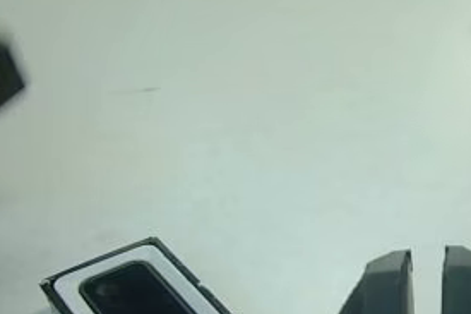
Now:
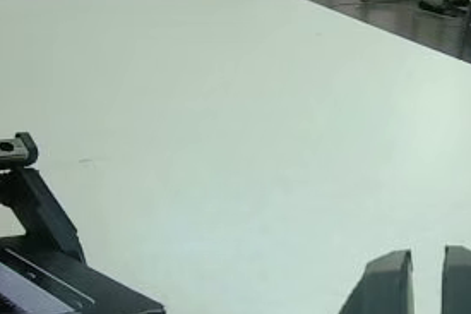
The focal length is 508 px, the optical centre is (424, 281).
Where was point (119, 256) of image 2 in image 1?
[184, 193]
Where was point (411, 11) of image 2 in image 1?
out of view
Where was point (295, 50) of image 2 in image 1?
out of view
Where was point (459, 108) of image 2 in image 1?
out of view
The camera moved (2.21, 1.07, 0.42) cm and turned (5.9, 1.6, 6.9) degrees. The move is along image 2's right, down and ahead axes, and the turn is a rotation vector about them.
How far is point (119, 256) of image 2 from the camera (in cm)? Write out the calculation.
Match in image 1: (184, 193)
Lens distortion: small
With the camera's turn undone = (184, 193) rotated by (-5.9, -1.6, -6.9) degrees = (163, 275)
Shift in x = 163 − 119 = 44 px
Pixels from centre = 163 − 424 = -261 px
Depth = (focal length × move right − pixels from centre × move ahead) / shift = (508 × 2.21 − (-261) × 0.42) / 44 = (1122.68 − (-109.62)) / 44 = 1232.3 / 44 = 28.0 cm
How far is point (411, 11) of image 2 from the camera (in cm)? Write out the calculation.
Match in image 1: out of view, so can't triangulate
Estimated depth ≈ 333.9 cm
